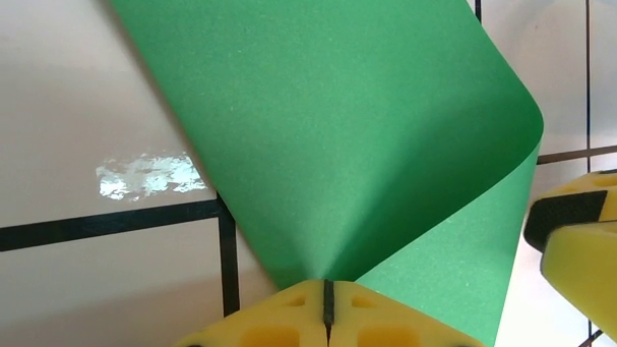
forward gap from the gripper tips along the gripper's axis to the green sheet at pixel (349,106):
3.1 centimetres
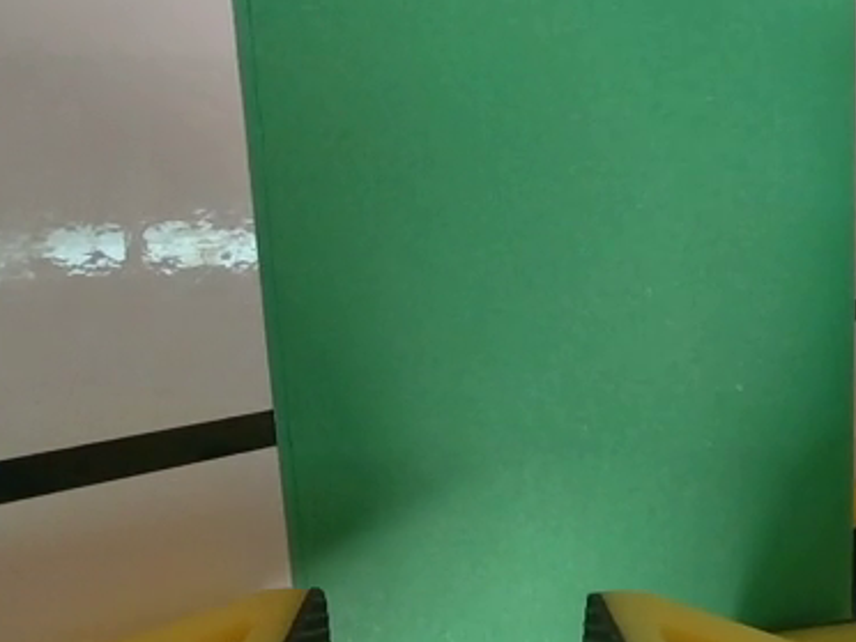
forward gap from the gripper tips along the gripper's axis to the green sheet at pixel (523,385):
2.9 centimetres
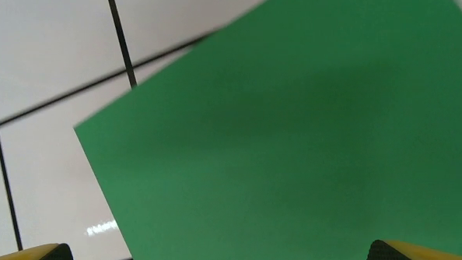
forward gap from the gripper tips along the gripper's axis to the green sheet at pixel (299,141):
6.1 centimetres
